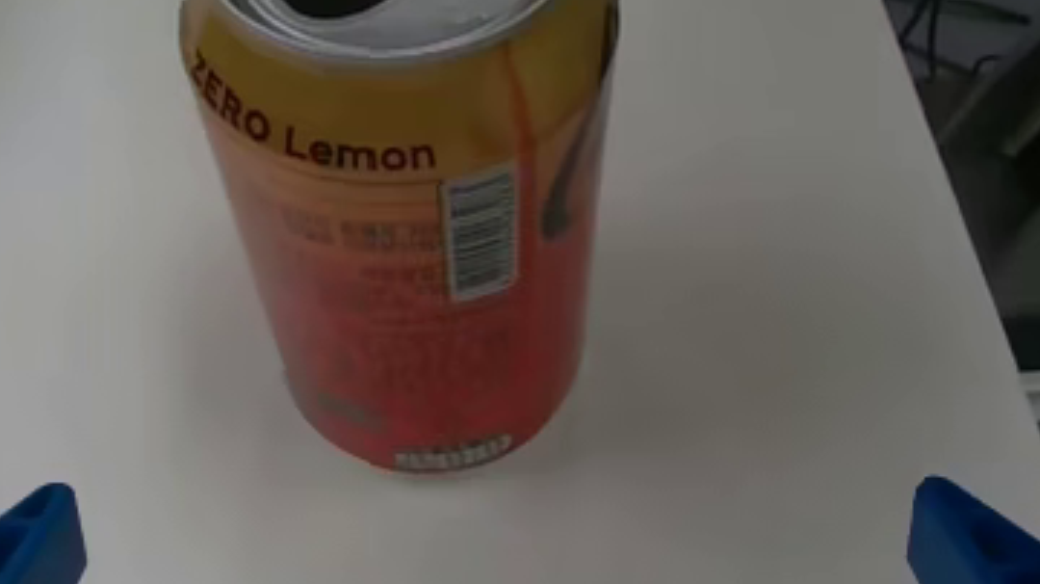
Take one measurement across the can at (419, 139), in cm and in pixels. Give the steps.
True size ~ 6.0 cm
Edges: (203, 115), (599, 160)
Size in the image = sqrt((599 - 203)**2 + (160 - 115)**2) = 399 px
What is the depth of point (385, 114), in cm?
14.6
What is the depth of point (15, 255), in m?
0.276
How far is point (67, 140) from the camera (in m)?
0.299
